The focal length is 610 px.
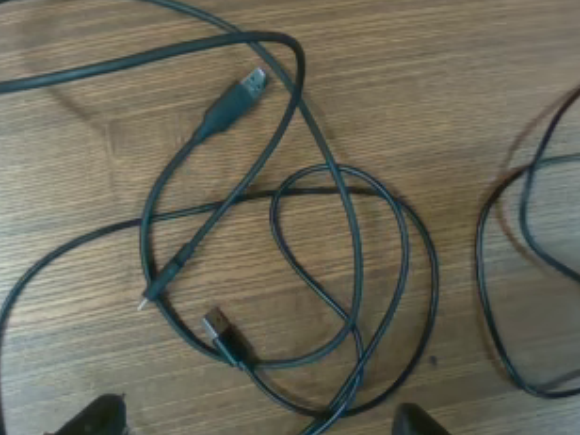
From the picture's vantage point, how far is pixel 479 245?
0.343m

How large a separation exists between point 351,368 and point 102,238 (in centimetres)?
14.7

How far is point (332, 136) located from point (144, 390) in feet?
0.545

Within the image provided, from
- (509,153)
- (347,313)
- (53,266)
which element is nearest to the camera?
(53,266)

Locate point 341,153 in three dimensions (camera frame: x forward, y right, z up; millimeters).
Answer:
(334, 28, 35)

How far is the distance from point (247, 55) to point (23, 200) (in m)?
0.140

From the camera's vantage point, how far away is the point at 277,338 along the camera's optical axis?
1.056 ft

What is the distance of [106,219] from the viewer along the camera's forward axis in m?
0.311

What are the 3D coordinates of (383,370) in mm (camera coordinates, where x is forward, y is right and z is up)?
(330, 50, -82)

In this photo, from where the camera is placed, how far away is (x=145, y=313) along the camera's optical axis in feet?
1.021

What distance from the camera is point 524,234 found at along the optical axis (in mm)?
349

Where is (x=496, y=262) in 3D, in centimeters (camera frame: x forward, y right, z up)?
(34.5, 11.5, -2.5)

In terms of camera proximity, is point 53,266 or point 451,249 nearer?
point 53,266

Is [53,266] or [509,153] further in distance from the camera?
[509,153]

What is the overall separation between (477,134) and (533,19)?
0.078 meters

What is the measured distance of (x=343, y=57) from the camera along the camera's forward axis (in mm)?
338

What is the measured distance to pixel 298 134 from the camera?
0.331 metres

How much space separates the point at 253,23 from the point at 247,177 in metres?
0.085

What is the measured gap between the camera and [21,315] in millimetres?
301

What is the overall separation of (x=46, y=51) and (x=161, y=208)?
0.101 m

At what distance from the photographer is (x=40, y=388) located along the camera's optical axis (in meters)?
0.300

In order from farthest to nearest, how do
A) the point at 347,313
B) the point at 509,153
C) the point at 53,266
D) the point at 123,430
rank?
the point at 509,153
the point at 347,313
the point at 53,266
the point at 123,430

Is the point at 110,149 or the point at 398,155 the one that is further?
the point at 398,155
